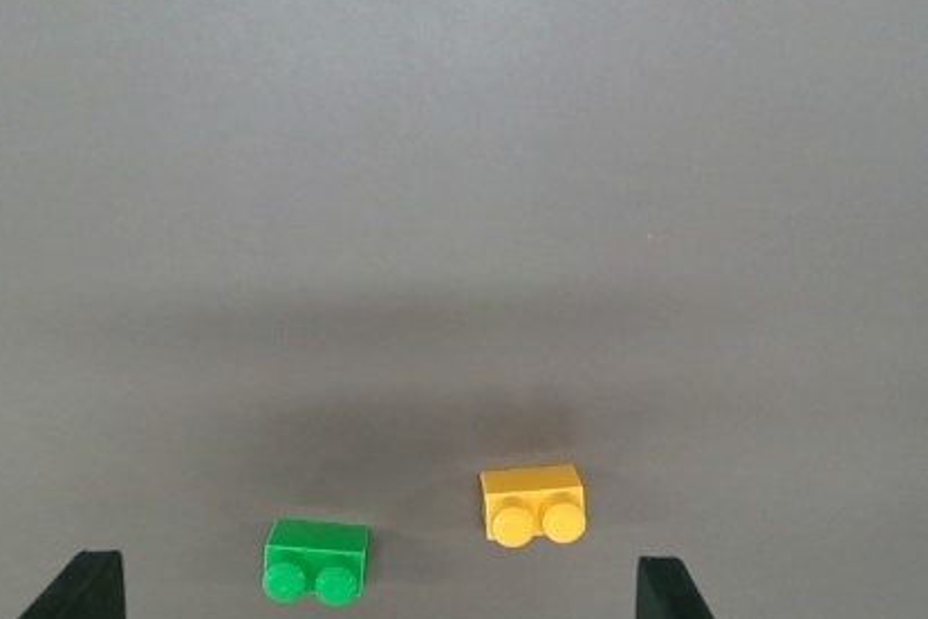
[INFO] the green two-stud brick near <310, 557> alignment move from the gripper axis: Left by 7.1 cm / down by 16.3 cm
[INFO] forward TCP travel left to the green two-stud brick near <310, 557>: 36.3 cm
